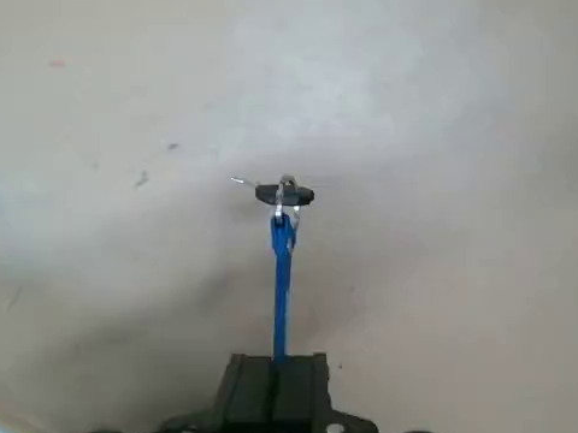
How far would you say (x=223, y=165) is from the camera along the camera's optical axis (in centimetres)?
36.0

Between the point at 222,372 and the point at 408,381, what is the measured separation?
156 millimetres

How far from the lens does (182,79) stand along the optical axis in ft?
1.15

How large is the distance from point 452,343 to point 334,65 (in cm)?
24.0

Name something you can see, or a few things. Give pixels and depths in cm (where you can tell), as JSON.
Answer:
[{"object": "blue strap", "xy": [282, 290]}, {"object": "table", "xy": [496, 300], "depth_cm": 36.7}, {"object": "dark-headed key", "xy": [284, 195]}]

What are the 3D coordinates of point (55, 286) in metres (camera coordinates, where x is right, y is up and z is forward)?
(-0.188, -0.057, 0.379)

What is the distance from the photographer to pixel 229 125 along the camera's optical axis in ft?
1.17

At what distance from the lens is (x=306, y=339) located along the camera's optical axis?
0.38m

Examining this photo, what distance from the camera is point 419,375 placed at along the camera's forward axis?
0.38 meters

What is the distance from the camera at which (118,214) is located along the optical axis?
36.9 cm

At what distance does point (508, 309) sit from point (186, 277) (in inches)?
10.32

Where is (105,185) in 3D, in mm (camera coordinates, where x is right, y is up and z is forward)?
(-141, 23, 366)

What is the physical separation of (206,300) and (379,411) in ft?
0.57

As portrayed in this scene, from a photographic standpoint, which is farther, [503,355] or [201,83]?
[503,355]

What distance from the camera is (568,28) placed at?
13.20 inches

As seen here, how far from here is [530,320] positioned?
0.37 meters

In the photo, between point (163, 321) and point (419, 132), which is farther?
point (163, 321)

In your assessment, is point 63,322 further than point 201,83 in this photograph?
Yes
